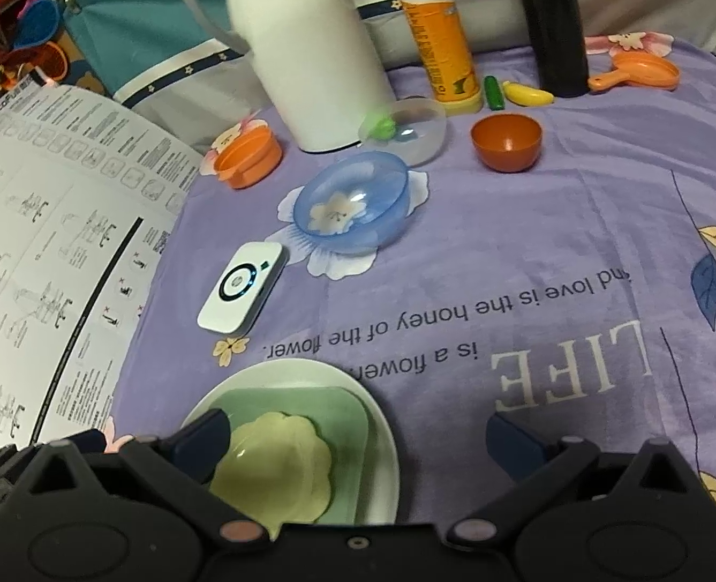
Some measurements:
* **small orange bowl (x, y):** (505, 139)
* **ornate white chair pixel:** No ornate white chair in view.
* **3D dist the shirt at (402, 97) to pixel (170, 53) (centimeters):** No shirt in this image.
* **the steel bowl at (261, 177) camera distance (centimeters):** Not visible.
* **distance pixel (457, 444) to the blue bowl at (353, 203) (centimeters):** 25.2
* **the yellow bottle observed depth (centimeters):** 33.5
